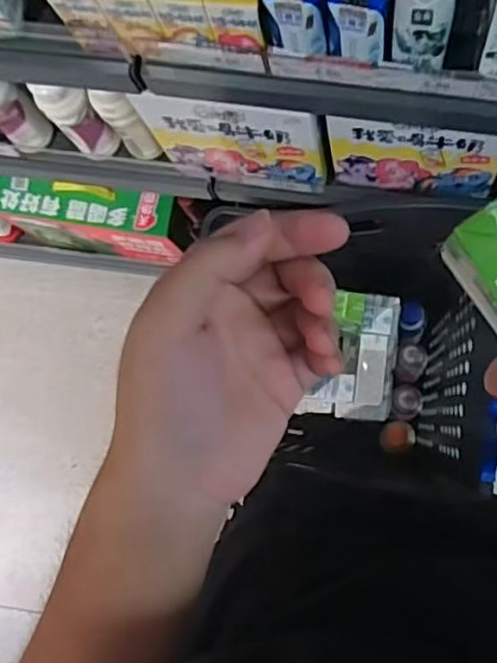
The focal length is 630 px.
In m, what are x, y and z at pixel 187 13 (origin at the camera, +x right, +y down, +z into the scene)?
(-0.048, -0.274, 0.633)

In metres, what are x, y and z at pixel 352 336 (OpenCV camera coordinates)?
(0.164, 0.012, 0.988)

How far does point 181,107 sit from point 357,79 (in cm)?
24.6

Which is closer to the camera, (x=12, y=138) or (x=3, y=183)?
(x=12, y=138)

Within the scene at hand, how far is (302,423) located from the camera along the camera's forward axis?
1312 mm

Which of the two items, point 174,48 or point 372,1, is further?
point 174,48

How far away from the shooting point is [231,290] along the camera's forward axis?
11.26 inches

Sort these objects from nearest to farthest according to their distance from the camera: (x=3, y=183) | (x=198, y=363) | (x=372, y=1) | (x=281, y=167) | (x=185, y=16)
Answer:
(x=198, y=363) < (x=372, y=1) < (x=185, y=16) < (x=281, y=167) < (x=3, y=183)

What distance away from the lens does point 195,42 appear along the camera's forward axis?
0.667 m

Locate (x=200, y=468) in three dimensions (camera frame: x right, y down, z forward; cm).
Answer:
(-1.9, 5.6, 25.5)

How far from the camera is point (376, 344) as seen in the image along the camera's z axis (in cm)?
92.7

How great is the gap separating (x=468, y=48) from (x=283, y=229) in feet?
1.624

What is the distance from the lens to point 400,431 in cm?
109.0

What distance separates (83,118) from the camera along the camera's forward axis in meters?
0.942

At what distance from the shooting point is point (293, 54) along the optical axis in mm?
647

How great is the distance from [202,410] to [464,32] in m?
0.556

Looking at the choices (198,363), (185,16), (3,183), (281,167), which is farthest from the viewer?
(3,183)

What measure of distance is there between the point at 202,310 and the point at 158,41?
50.5cm

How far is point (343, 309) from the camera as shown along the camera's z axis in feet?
2.895

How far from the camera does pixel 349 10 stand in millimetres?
581

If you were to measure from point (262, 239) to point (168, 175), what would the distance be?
2.663ft

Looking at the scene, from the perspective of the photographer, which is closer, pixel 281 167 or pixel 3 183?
pixel 281 167

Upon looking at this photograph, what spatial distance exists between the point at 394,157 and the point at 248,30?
0.918 ft
